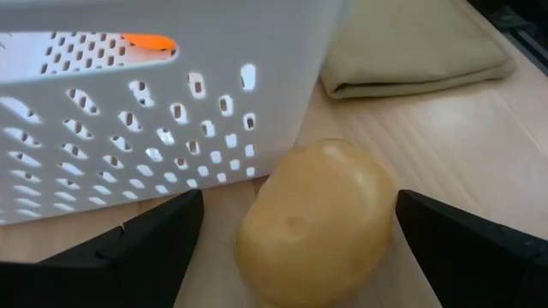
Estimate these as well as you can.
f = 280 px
[request] Order pixel (475, 222) and pixel (378, 62) by distance to the camera: which is closest? Tell me briefly.
[reply] Closer: pixel (475, 222)
[request] Pixel (347, 42) — depth? Answer in a sentence.
[reply] I'd estimate 15.8 cm.
[request] Estimate the camera's range to pixel (276, 106). Tell me briefly.
[reply] Close to 8.1 cm.
[request] What's the z-distance of pixel (68, 44) from the camera? Tell me briefly.
[reply] 15.7 cm, roughly.
[request] Guess how far pixel (483, 32) is from the lens. Answer in a sentence.
[reply] It's about 18.3 cm away.
[request] depth of pixel (340, 184)
Tell me briefly.
[reply] About 9.5 cm.
